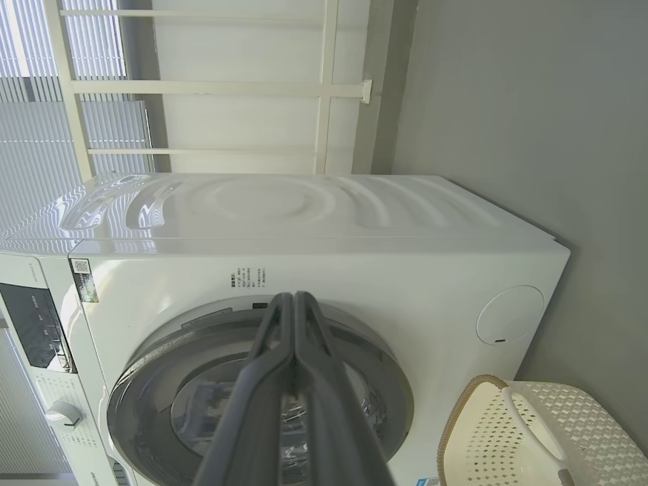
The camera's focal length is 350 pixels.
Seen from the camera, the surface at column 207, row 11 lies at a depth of 88 centimetres.
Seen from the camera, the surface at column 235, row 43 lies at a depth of 92 centimetres.
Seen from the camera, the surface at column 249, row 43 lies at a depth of 93 centimetres.
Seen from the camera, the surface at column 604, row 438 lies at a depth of 38 centimetres.
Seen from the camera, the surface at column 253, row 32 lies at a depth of 92 centimetres.
